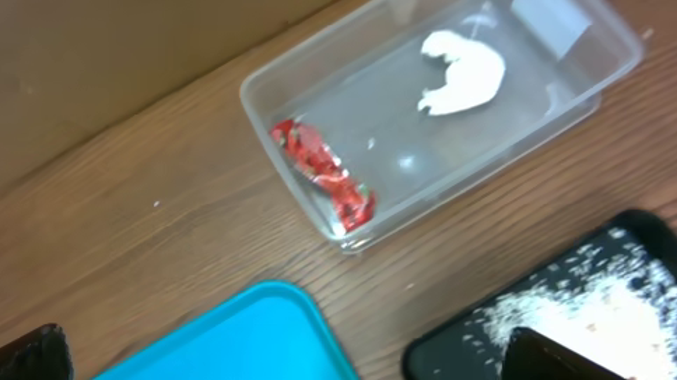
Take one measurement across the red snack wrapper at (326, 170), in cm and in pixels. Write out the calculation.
True size: about 13.3 cm
Opposite edges: (286, 120), (367, 221)
Size in the image = sqrt((367 - 286)^2 + (221 - 120)^2) = 129 px
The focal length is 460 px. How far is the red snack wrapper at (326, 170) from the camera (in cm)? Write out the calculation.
Distance from the camera = focal length * true size / size in the image = 460 * 13.3 / 129 = 47.4 cm
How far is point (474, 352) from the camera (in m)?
0.42
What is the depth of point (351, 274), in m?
0.47
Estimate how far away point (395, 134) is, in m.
0.50
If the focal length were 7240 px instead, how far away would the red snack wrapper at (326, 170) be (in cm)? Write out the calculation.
Distance from the camera = focal length * true size / size in the image = 7240 * 13.3 / 129 = 746.4 cm
